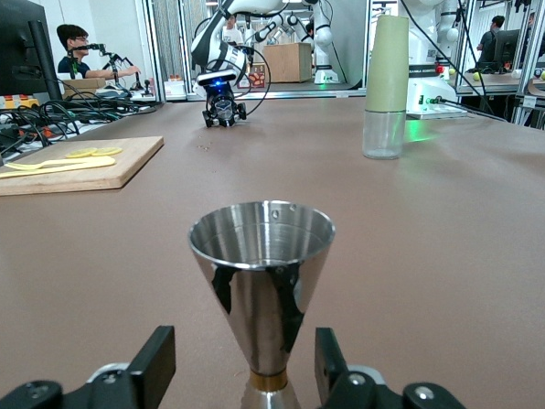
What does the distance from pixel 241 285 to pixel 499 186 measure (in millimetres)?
510

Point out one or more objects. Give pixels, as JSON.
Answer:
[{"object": "steel jigger", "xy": [261, 259]}]

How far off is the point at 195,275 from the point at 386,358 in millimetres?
164

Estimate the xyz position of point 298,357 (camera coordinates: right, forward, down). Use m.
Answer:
(0.016, 0.214, 0.093)

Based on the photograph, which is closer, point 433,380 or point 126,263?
point 433,380

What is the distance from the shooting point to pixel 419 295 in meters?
0.27

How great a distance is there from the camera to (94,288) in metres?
0.29

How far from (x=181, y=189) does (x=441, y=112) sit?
0.88m

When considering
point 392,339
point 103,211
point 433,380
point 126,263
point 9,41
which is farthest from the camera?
point 9,41

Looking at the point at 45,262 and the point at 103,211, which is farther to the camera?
the point at 103,211

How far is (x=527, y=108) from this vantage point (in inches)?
71.87

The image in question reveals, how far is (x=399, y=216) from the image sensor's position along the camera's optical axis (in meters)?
0.41

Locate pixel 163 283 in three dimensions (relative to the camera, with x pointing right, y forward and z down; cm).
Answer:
(-9.1, 29.2, 6.5)

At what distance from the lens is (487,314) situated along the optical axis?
24.5cm

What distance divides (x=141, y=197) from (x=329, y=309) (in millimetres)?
335

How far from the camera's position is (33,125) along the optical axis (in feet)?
3.12

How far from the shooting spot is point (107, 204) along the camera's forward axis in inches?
18.47

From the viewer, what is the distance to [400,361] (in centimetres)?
20.8
